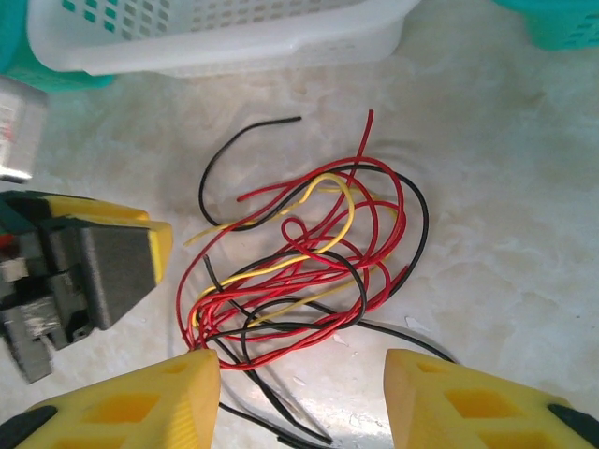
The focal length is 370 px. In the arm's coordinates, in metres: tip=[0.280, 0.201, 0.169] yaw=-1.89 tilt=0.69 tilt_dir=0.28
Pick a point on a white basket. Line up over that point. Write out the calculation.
White basket: at (178, 37)
Going straight down, the gripper lands at: (403, 305)
Offset right in the picture: about -0.092 m
Offset up in the picture: about 0.144 m
Picture right, in the arm's axes = (cos(yaw), sin(yaw)) = (cos(-1.89), sin(-1.89)) = (-0.314, -0.949)
Picture up, in the arm's axes = (-sin(yaw), cos(yaw)) = (0.949, -0.314)
Move = offset right * picture right + offset up * picture up = -0.092 * (-0.314, -0.949) + 0.144 * (0.949, -0.314) = (0.166, 0.042) m
New position = tip + move = (0.280, 0.201) + (0.166, 0.042) = (0.446, 0.243) m
Length of the move = sqrt(0.166^2 + 0.042^2) = 0.171 m
Lined up before the move (within 0.02 m)? 0.171 >= 0.02, so no
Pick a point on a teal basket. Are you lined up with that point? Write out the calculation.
Teal basket: at (560, 23)
Going straight down, the gripper lands at: (403, 305)
Offset right in the picture: about 0.087 m
Offset up in the picture: about 0.141 m
Picture right, in the arm's axes = (cos(yaw), sin(yaw)) = (cos(-1.89), sin(-1.89)) = (-0.314, -0.949)
Picture up, in the arm's axes = (-sin(yaw), cos(yaw)) = (0.949, -0.314)
Move = offset right * picture right + offset up * picture up = 0.087 * (-0.314, -0.949) + 0.141 * (0.949, -0.314) = (0.106, -0.127) m
New position = tip + move = (0.280, 0.201) + (0.106, -0.127) = (0.386, 0.074) m
Length of the move = sqrt(0.106^2 + (-0.127)^2) = 0.165 m
Lined up (within 0.02 m)? 0.165 >= 0.02, so no
